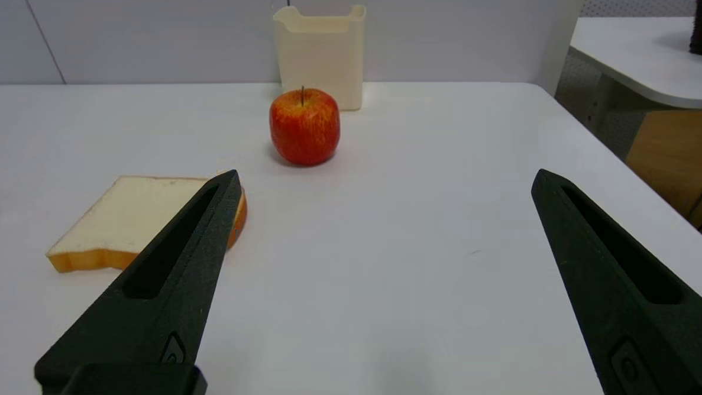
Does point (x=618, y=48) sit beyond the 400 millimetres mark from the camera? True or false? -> true
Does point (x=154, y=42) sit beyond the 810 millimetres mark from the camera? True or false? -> false
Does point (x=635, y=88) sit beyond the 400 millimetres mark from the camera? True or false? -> true
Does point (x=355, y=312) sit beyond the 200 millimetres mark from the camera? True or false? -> true
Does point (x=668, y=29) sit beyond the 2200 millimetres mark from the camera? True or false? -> false
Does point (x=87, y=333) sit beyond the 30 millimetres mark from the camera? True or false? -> true
